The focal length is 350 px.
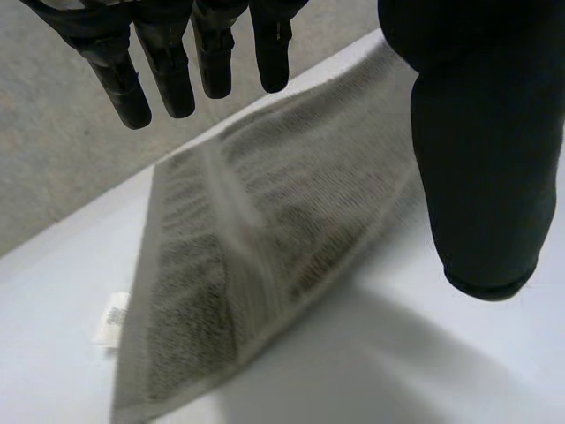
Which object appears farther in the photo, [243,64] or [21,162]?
[243,64]

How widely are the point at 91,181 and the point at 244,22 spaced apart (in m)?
0.403

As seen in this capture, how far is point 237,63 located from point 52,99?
31.9 centimetres

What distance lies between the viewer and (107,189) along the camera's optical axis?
0.611 m

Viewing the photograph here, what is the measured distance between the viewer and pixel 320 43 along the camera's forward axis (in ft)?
2.401

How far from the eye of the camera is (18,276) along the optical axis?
1.514ft

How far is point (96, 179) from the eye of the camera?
59.9 centimetres

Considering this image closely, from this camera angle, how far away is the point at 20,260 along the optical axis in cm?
51.1

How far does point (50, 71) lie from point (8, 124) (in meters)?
0.104

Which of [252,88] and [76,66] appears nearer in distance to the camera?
[76,66]

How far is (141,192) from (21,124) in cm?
21.8

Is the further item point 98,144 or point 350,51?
point 350,51

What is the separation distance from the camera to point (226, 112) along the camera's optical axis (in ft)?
2.221

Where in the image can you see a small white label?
[110,318]

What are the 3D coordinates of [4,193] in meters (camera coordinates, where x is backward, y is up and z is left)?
(-0.543, 0.033, 0.441)

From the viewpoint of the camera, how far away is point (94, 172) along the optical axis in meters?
0.596

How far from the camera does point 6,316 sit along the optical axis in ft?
1.251

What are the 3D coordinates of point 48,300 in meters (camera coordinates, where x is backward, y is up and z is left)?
(-0.361, -0.090, 0.246)

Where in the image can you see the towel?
(237,265)
